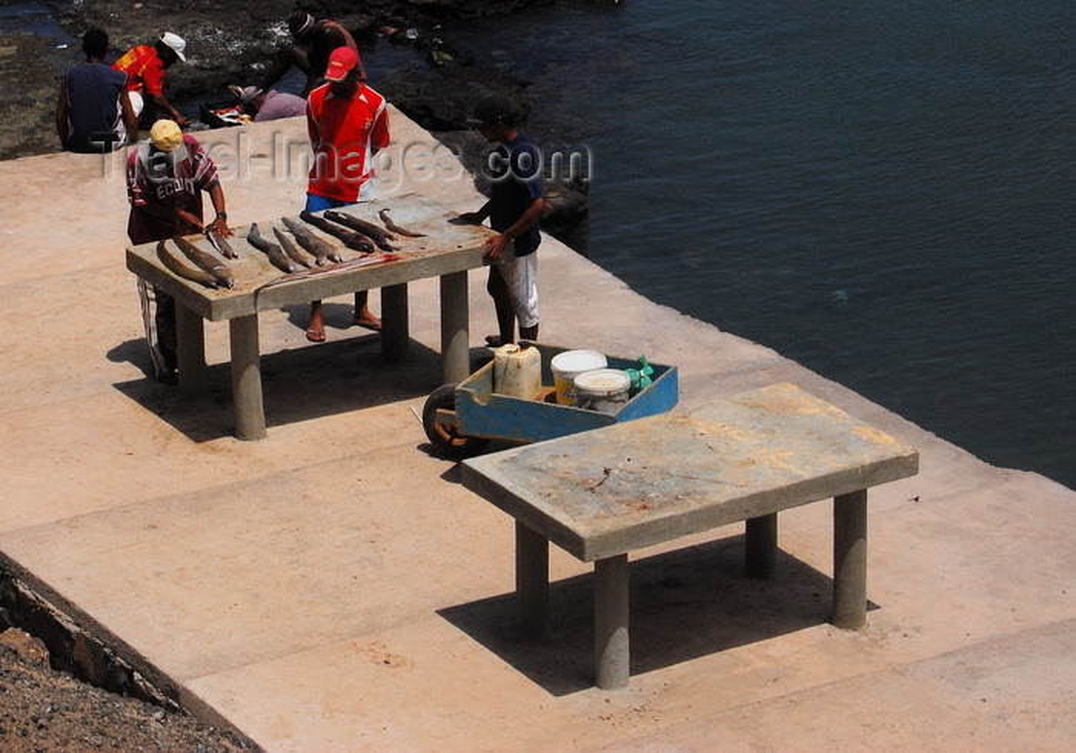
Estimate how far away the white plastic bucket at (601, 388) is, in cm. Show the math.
Edges: (573, 385), (630, 385)
Actual span ≈ 27.9 cm
Span in the image = 630 - 573 = 57 px
Focal length ≈ 3220 px
Depth = focal length * actual span / span in the image = 3220 * 27.9 / 57 = 1576.1 cm
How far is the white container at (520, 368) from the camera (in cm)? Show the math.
Edges: (518, 344), (518, 399)
Actual span ≈ 28.1 cm
Span in the image = 399 - 344 = 55 px
Depth = focal length * actual span / span in the image = 3220 * 28.1 / 55 = 1645.1 cm
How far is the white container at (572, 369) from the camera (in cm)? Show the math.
Edges: (550, 366), (607, 366)
Actual span ≈ 28.8 cm
Span in the image = 607 - 550 = 57 px
Depth = focal length * actual span / span in the image = 3220 * 28.8 / 57 = 1626.9 cm
